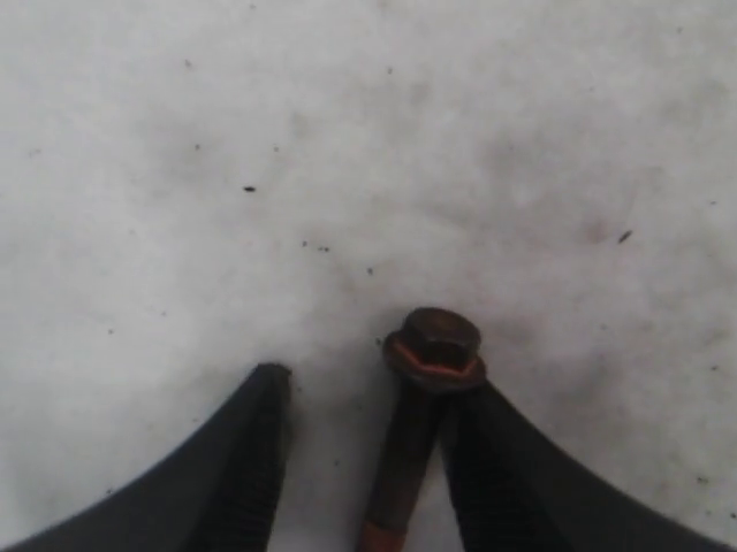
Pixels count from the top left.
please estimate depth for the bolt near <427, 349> 10.8cm
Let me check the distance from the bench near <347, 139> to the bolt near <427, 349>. 4.5cm
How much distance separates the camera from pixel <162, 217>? 11.6cm
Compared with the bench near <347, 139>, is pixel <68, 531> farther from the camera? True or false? False
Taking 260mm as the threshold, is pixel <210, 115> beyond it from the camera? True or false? False
